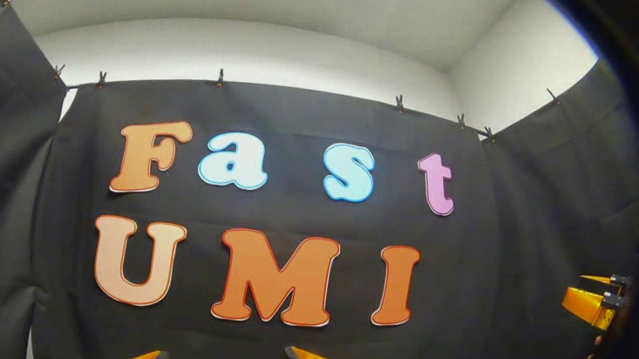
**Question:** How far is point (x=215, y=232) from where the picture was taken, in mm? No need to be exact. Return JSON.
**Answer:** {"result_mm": 696}

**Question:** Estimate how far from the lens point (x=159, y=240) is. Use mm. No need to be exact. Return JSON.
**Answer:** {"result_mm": 642}

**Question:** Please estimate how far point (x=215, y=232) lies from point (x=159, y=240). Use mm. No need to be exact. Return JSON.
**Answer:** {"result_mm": 163}

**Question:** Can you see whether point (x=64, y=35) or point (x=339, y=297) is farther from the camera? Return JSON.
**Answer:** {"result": "point (x=64, y=35)"}

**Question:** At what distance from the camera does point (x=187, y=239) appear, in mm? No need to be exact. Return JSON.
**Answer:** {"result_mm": 668}

